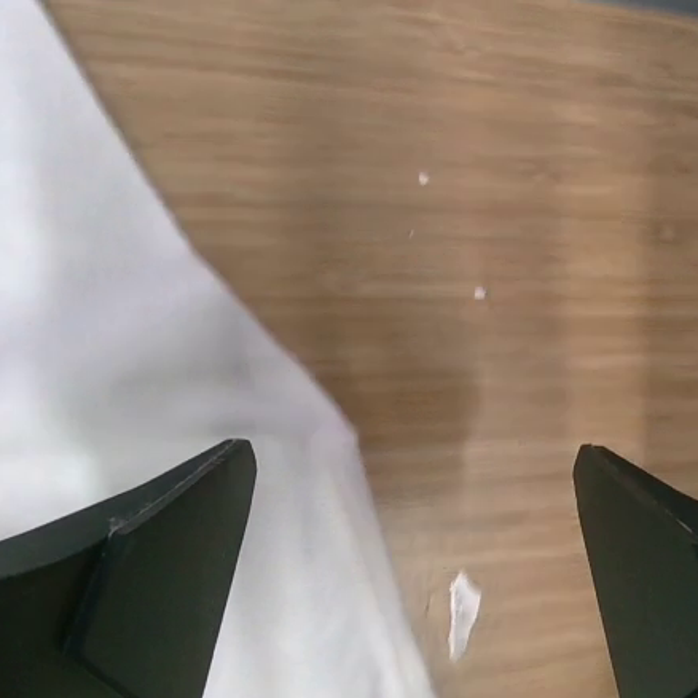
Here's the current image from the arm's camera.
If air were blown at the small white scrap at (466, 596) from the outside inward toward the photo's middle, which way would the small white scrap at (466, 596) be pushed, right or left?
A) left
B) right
A)
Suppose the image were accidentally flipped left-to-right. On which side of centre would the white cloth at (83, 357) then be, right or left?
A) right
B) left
A)
